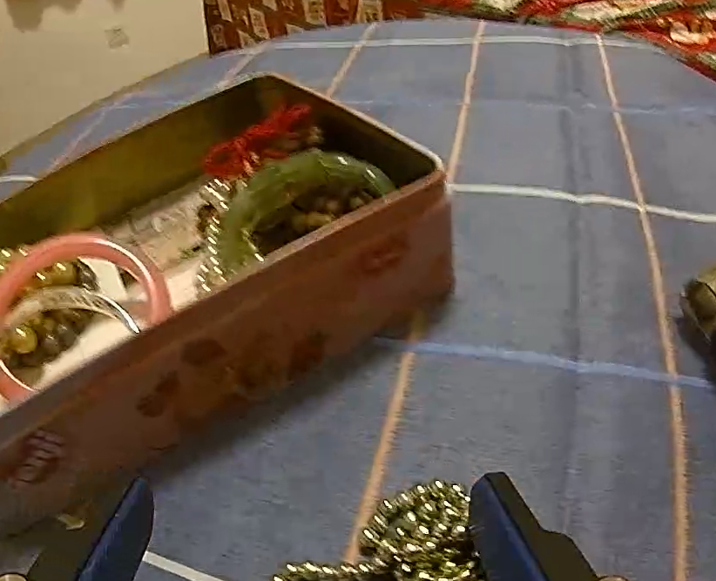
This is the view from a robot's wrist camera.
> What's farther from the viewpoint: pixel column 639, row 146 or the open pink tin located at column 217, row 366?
pixel column 639, row 146
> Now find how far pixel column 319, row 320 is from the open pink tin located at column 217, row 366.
3.5 centimeters
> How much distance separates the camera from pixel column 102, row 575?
7.6 centimeters
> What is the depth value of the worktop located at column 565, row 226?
21.1 centimeters
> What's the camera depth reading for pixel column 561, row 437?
14.5 centimeters
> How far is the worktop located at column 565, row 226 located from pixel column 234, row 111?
17.4 centimeters
